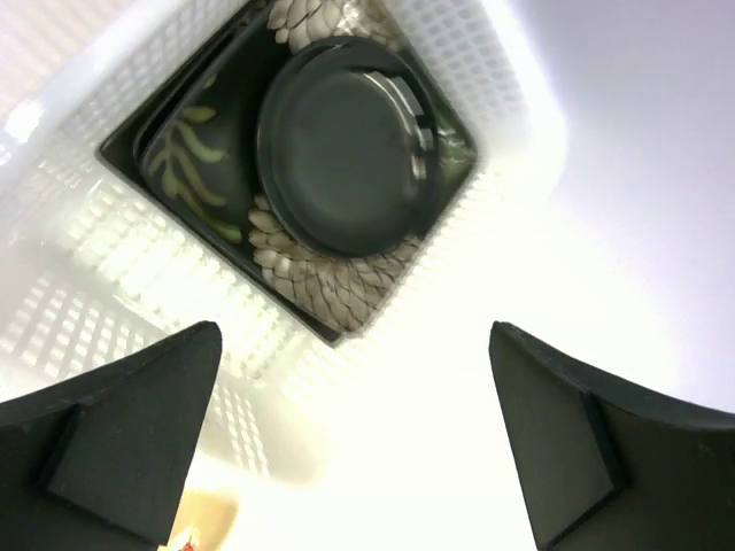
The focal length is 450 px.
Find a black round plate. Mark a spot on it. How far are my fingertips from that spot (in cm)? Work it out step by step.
Where the fingertips would meet: pixel (352, 331), depth ≈ 14.9 cm
Black round plate: pixel (348, 142), depth ≈ 31.7 cm
Forward = object depth − fingertip depth = 31.7 − 14.9 = 16.8 cm
Right of the fingertips ≈ -1.0 cm
Down from the fingertips ≈ -11.4 cm
Straight-line distance = √(forward² + right² + down²) = √(16.8² + (-1.0)² + (-11.4)²) = 20.3 cm
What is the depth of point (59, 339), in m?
0.28
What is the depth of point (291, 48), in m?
0.28
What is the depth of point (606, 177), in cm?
37.6
